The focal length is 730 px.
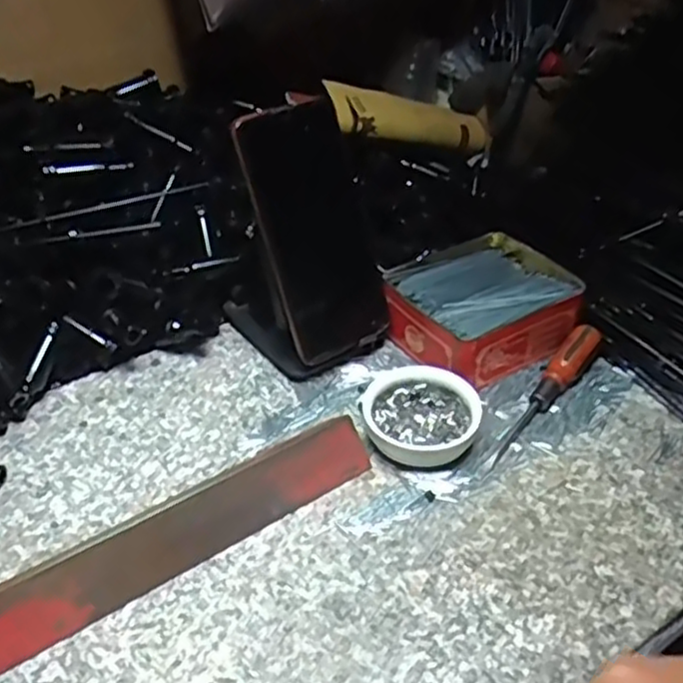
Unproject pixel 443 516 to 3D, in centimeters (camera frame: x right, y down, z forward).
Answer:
(5.9, 10.1, 42.2)

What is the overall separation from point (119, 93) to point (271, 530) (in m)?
0.438

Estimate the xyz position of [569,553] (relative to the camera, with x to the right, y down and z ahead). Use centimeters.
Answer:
(12.5, 11.7, 40.3)

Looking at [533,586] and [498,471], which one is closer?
[533,586]

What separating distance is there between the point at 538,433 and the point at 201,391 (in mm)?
229

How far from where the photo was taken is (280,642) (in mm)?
361

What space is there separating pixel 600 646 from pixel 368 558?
0.404ft

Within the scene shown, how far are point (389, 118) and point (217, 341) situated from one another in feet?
0.958

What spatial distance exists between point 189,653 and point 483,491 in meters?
0.188

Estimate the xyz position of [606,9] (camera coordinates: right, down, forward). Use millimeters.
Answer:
(274, -344, 758)

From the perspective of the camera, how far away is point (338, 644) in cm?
36.0

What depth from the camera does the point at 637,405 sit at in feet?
1.625

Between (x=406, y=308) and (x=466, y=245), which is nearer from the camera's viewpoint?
(x=406, y=308)

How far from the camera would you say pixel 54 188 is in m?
0.549

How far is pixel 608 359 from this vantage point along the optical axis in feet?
1.733

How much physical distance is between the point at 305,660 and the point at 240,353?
24.6 centimetres

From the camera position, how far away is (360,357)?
0.535 m

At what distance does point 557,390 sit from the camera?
0.490 metres

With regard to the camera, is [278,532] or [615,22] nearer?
[278,532]

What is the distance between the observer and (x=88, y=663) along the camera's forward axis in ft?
1.157

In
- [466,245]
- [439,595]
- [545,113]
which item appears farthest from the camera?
[545,113]

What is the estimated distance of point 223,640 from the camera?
0.362 meters

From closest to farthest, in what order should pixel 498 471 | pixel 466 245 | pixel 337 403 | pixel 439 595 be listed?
pixel 439 595
pixel 498 471
pixel 337 403
pixel 466 245
